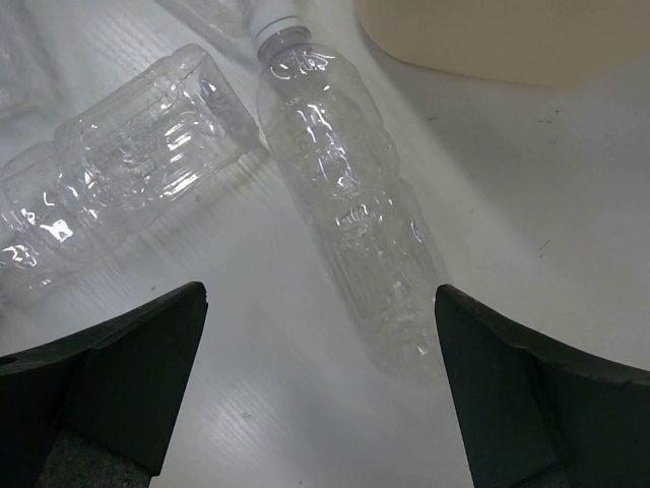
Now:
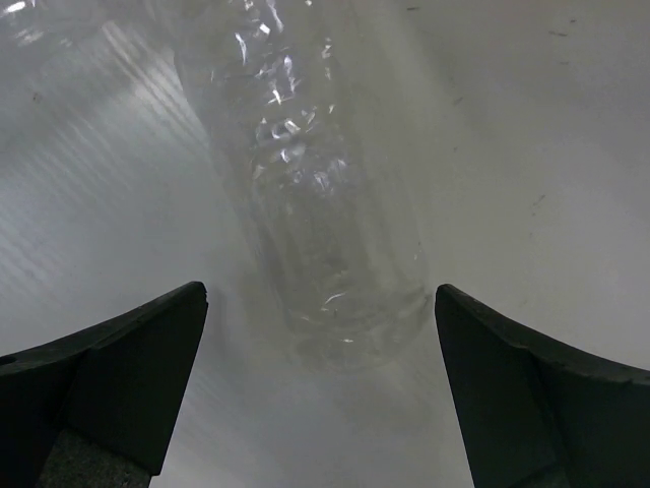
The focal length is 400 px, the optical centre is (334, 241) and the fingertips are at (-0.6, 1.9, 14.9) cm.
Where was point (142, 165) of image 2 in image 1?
[257, 236]
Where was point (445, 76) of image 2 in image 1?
[459, 161]
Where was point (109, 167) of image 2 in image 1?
[234, 243]
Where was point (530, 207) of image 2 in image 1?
[537, 251]
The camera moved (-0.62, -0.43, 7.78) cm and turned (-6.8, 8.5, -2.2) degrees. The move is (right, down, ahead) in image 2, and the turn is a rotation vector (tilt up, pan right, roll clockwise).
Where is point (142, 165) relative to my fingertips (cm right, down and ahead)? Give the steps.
Match in image 1: (257, 236)
Lens distortion: small
With the camera's turn undone = (257, 236) rotated by (6.8, -8.5, 2.2) degrees = (193, 183)
Parallax in x = 193 - 142 = 51 px
Pixels from centre = 193 - 334 = -141 px
Depth = (focal length * move right - pixels from centre * move ahead) / parallax = (400 * (-0.62) - (-141) * 7.78) / 51 = (-248 - (-1096.98)) / 51 = 848.98 / 51 = 16.6 cm
Right of the camera = (x - centre x) * depth / focal length = (142 - 334) * 16.6 / 400 = -8.0 cm
Down from the camera = (y - centre y) * depth / focal length = (165 - 241) * 16.6 / 400 = -3.2 cm
Offset = (right, down, depth) - fingertips = (-8.0, -3.2, 16.6) - (-0.6, 1.9, 14.9) = (-7.4, -5.1, 1.7) cm
If I closed now, would that point be between the fingertips? no
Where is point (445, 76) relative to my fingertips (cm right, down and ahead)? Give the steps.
Match in image 1: (459, 161)
Lens distortion: small
With the camera's turn undone = (459, 161) rotated by (6.8, -8.5, 2.2) degrees = (403, 118)
Parallax in x = 403 - 445 = -42 px
Pixels from centre = 403 - 334 = 69 px
Depth = (focal length * move right - pixels from centre * move ahead) / parallax = (400 * (-0.62) - 69 * 7.78) / (-42) = (-248 - 536.82) / (-42) = -784.82 / (-42) = 18.7 cm
Right of the camera = (x - centre x) * depth / focal length = (445 - 334) * 18.7 / 400 = 5.2 cm
Down from the camera = (y - centre y) * depth / focal length = (76 - 241) * 18.7 / 400 = -7.7 cm
Offset = (right, down, depth) - fingertips = (5.2, -7.7, 18.7) - (-0.6, 1.9, 14.9) = (5.8, -9.6, 3.8) cm
If I closed now, would that point be between the fingertips? no
